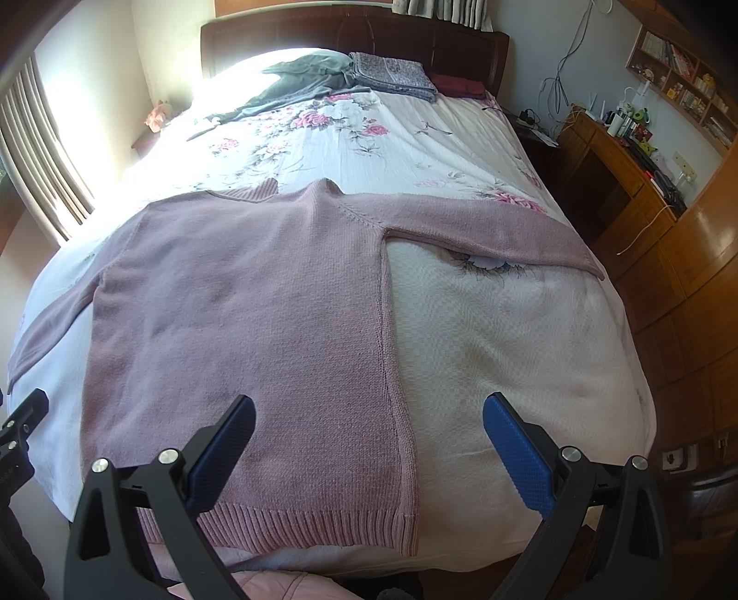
| farther item, pixel <229, 160> vs pixel <604, 306> | pixel <229, 160> |
| viewer distance to pixel <230, 197> (cm) | 44.0 |
| farther target (pixel <571, 393>, pixel <209, 169>) | pixel <209, 169> |
| depth at pixel <427, 553> (cm) | 21.9 |
| 3D distance between pixel <351, 475> and pixel <427, 553> (cm) | 14.6 |
| pixel <351, 475> range from camera (cm) | 21.0 |
| d(pixel <209, 169>, pixel <604, 306>) (cm) | 105.7 |
